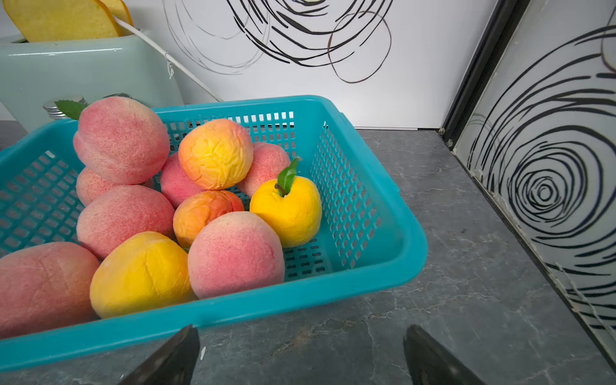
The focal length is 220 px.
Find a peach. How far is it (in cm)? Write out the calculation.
Position in the image: (120, 141)
Edges: (99, 175), (143, 105)
Span in the image = √((143 - 99)² + (175 - 105)²) = 83 px
True span ≈ 7.8 cm
Distance from the camera = focal length × true span / span in the image = 220 × 7.8 / 83 = 20.7 cm
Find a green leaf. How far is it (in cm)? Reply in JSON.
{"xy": [287, 174], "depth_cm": 22.6}
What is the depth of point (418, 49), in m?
0.426
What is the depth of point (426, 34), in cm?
41.1
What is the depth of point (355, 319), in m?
0.202
